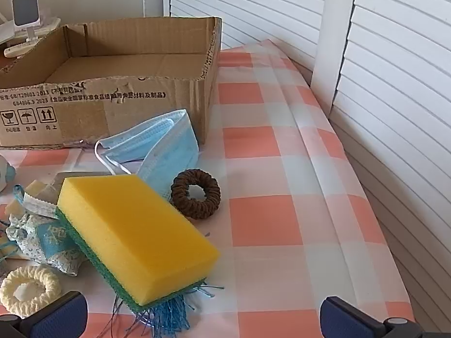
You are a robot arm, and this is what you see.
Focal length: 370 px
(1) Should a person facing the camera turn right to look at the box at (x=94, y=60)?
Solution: yes
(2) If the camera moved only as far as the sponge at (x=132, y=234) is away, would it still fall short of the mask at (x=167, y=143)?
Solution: yes
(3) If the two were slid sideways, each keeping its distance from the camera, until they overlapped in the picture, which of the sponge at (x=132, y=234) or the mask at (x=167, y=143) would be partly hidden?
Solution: the mask
